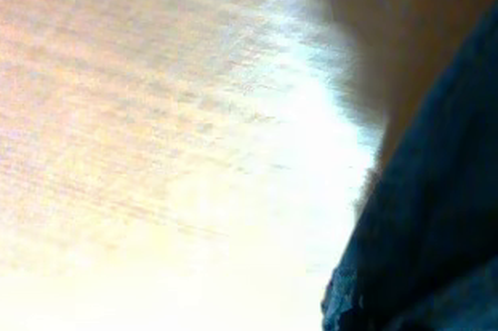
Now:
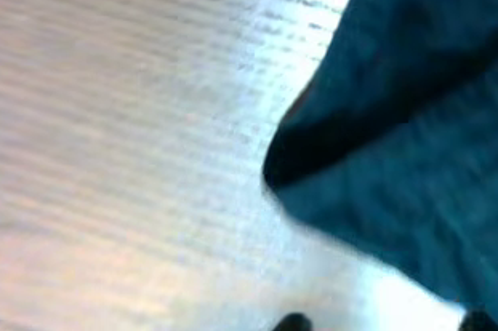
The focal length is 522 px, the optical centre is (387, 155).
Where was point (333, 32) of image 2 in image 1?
[369, 177]
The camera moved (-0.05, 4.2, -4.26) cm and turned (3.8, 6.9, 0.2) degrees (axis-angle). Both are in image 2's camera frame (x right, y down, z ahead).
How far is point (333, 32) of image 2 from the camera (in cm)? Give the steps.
Same point in image 1: (369, 177)
Lens distortion: small
With the camera's turn undone = (369, 177) rotated by (-3.8, -6.9, -0.2) degrees = (305, 213)
Shift in y = 213 - 32 = 181 px
Pixels from centre = 213 - 155 = 58 px
Depth = (focal length * move down - pixels from centre * move ahead) / shift = (522 * 4.2 - 58 * (-4.26)) / 181 = (2192.4 - (-247.08)) / 181 = 2439.48 / 181 = 13.5 cm
